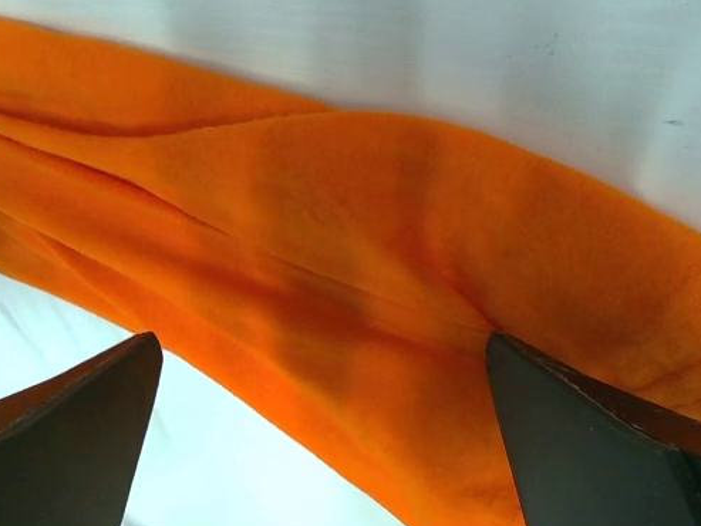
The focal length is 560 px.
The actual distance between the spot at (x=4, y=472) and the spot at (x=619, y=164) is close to 11.9 cm.
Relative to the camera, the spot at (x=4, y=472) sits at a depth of 7.6 cm.
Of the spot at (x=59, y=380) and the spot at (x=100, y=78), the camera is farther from the spot at (x=100, y=78).
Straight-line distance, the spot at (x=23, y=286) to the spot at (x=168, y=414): 12.4 cm.
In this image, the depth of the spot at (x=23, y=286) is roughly 34.0 cm.
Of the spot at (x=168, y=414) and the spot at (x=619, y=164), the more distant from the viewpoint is the spot at (x=168, y=414).
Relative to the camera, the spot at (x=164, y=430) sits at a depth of 34.3 cm.
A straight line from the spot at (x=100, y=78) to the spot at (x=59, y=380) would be 11.1 cm long.
